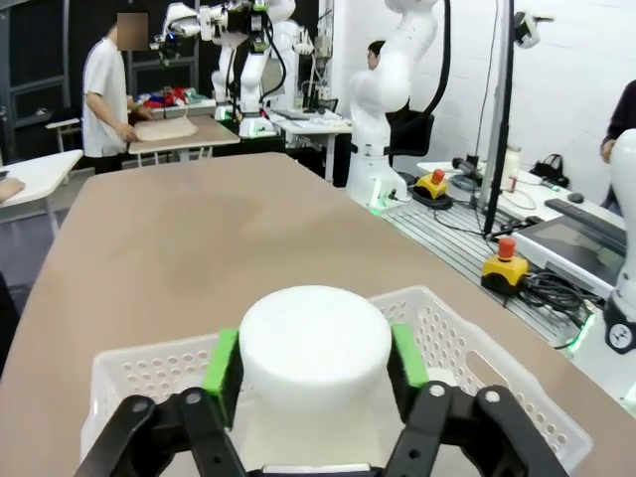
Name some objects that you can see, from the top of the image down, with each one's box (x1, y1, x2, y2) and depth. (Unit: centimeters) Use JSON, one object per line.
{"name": "black office chair", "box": [317, 98, 339, 112], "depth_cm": 455.1}
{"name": "beige cloth", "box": [135, 117, 198, 141], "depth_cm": 207.3}
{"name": "black bag", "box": [530, 154, 570, 189], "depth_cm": 214.3}
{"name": "black computer mouse", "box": [567, 193, 584, 204], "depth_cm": 115.0}
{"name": "black keyboard", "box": [545, 199, 627, 246], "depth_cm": 88.5}
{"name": "white plastic basket", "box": [81, 287, 592, 477], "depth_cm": 28.8}

